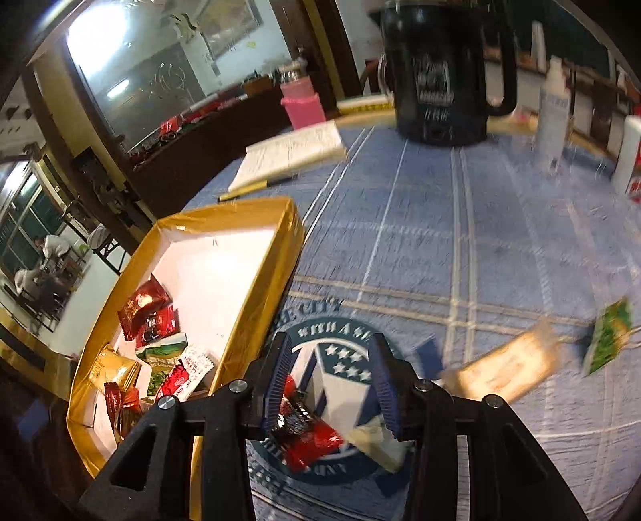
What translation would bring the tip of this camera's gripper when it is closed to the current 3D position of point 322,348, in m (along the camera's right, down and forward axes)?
(-0.004, 0.013, 0.034)

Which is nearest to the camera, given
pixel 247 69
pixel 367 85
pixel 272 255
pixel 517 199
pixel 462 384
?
pixel 462 384

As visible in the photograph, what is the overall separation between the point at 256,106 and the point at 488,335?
137.0 centimetres

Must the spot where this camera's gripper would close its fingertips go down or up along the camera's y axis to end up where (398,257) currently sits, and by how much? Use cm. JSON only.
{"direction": "up", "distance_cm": 5.1}

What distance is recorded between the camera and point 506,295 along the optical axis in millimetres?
147

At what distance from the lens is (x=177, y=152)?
912mm

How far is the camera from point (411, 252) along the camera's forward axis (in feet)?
0.634

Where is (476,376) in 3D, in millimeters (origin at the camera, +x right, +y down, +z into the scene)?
(86, 58, 114)

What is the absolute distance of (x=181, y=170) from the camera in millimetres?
977

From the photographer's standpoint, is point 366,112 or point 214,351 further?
point 366,112

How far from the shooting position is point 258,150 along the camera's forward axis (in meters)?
0.431

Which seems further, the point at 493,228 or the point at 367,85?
the point at 367,85

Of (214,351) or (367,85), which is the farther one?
(367,85)

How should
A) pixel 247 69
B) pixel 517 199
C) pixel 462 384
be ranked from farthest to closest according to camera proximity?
1. pixel 247 69
2. pixel 517 199
3. pixel 462 384

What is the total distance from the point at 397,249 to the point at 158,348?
223mm

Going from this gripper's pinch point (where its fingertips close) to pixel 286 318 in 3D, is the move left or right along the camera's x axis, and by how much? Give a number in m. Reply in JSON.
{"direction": "left", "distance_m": 0.032}

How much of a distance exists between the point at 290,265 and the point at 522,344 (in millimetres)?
186

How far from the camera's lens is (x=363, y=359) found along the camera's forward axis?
0.151m

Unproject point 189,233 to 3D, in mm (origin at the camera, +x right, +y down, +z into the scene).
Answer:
(-180, -55, 286)

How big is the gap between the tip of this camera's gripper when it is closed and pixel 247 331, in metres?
0.057

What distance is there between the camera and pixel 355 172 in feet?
0.960

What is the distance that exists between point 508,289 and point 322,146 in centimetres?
32.5

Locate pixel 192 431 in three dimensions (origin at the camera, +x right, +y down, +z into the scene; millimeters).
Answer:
(-46, 53, 62)

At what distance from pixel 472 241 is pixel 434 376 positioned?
12.1 cm

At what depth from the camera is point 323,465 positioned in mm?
114

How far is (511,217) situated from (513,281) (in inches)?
3.20

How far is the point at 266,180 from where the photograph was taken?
32.9 cm
